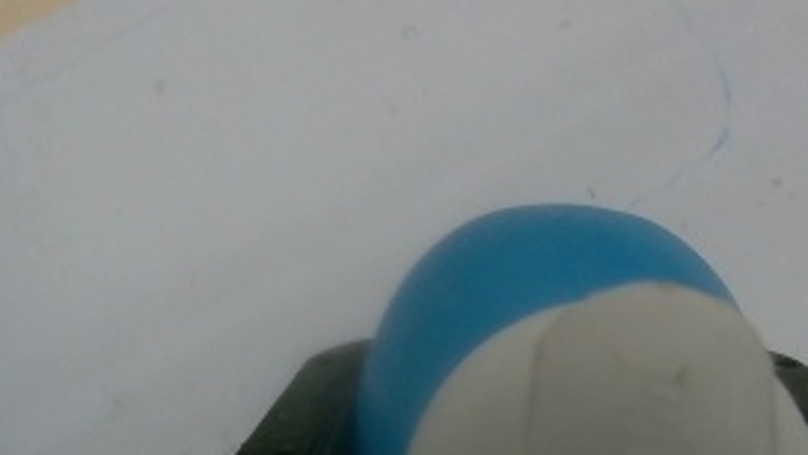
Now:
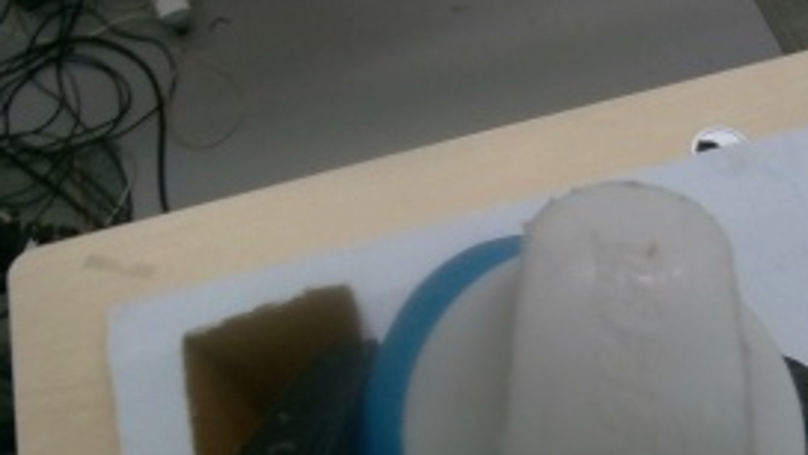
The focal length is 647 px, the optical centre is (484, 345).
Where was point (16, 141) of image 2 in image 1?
out of view
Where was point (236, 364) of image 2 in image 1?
out of view
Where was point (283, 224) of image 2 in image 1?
out of view
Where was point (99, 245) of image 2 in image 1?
out of view
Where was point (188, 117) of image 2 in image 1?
out of view
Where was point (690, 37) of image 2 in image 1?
out of view
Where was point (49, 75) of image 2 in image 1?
out of view
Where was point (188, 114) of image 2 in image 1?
out of view
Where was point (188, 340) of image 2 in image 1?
out of view
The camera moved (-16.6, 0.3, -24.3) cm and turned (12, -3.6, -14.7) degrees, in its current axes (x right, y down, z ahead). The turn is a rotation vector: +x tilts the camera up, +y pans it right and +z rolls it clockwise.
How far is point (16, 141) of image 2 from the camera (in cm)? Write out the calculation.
In image 1: out of view, so can't triangulate
Depth by eye ~ 139.8 cm
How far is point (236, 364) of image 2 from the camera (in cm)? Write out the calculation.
In image 1: out of view, so can't triangulate
Depth by eye ~ 39.8 cm
